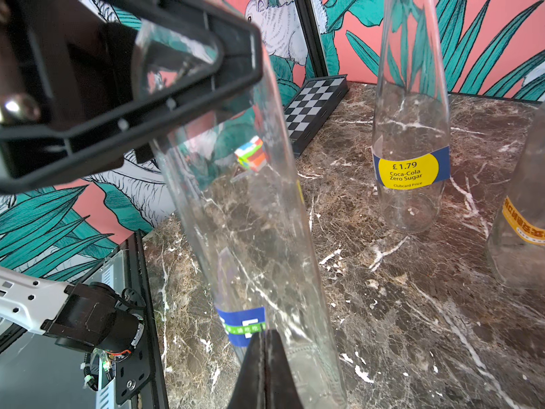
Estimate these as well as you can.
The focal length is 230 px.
Can you tell how far the point at (55, 278) is from the camera (mm)? Reply in plain English.

Its depth is about 592 mm.

What distance is the point at (6, 378) from the camera at (mm)? Reply in plain English.

Looks like 499 mm.

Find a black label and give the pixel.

I can't see the black label here.

